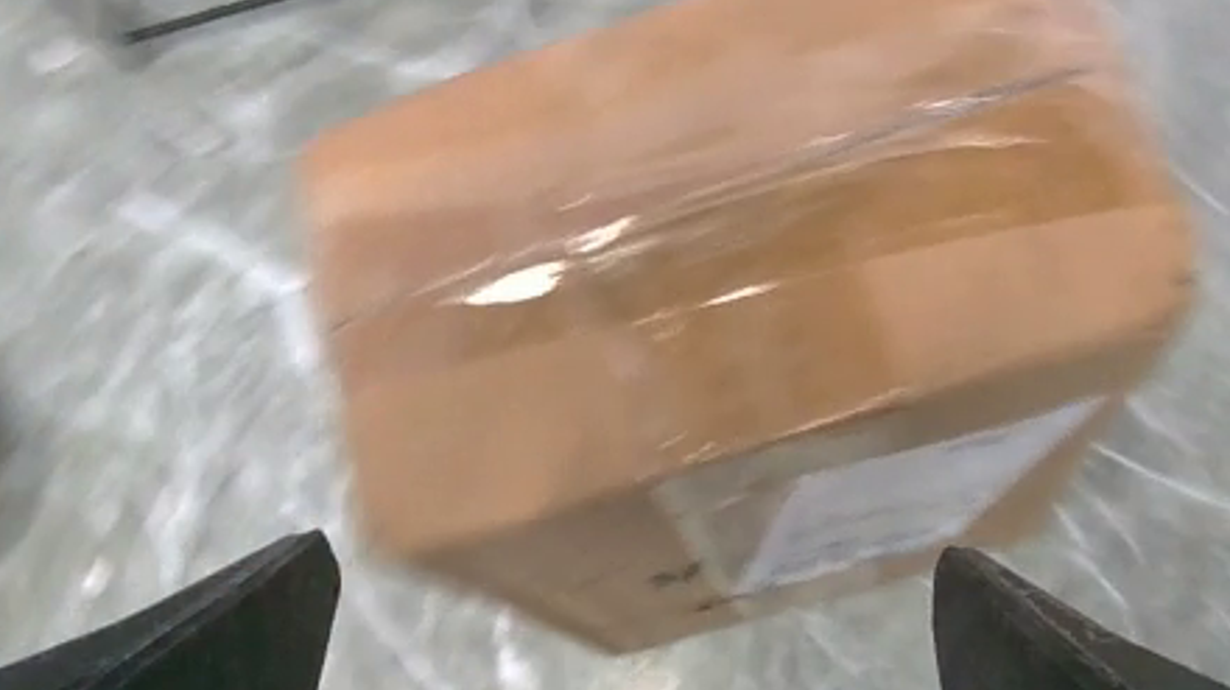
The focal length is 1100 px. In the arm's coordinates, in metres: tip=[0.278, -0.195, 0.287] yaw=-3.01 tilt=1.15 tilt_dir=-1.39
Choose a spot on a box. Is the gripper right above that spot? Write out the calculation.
Box: at (733, 263)
Spot straight below the gripper: (746, 674)
Gap right in the image ≈ 0.011 m
Gap up in the image ≈ 0.066 m
Image right, in the arm's axes = (cos(yaw), sin(yaw)) = (cos(-3.01), sin(-3.01)) = (-0.991, -0.131)
Image up, in the arm's axes = (-sin(yaw), cos(yaw)) = (0.131, -0.991)
Move = gap right × image right + gap up × image up = 0.011 × (-0.991, -0.131) + 0.066 × (0.131, -0.991) = (-0.002, -0.067) m
Goal = tip + move = (0.278, -0.195) + (-0.002, -0.067) = (0.276, -0.262) m
Length of the move = √((-0.002)² + (-0.067)²) = 0.067 m
Lined up (within 0.02 m)? 0.067 ≥ 0.02, so no
